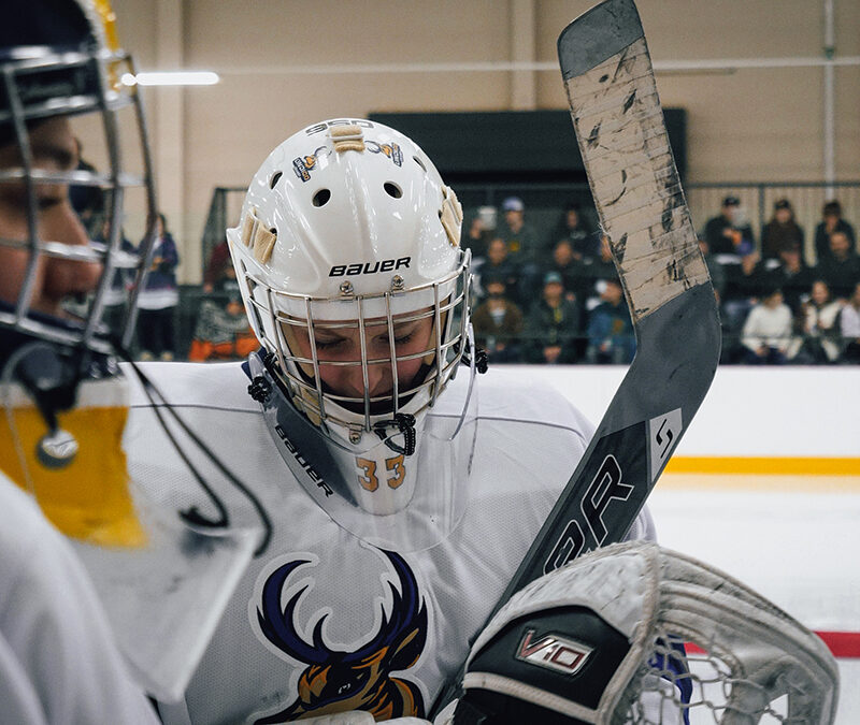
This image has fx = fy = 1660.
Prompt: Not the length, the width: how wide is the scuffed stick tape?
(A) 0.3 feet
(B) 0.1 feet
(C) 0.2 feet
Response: (A) 0.3 feet

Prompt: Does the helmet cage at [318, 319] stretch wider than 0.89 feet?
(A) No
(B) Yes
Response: (A) No

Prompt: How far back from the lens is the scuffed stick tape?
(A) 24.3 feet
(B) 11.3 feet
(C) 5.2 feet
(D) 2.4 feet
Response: (C) 5.2 feet

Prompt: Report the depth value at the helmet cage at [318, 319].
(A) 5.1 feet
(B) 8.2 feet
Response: (A) 5.1 feet

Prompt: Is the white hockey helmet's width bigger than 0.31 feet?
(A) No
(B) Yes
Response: (B) Yes

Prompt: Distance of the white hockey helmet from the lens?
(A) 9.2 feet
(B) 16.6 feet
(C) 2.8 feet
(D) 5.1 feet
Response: (D) 5.1 feet

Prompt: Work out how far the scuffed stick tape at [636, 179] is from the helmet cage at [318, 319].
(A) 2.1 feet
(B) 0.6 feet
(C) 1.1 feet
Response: (C) 1.1 feet

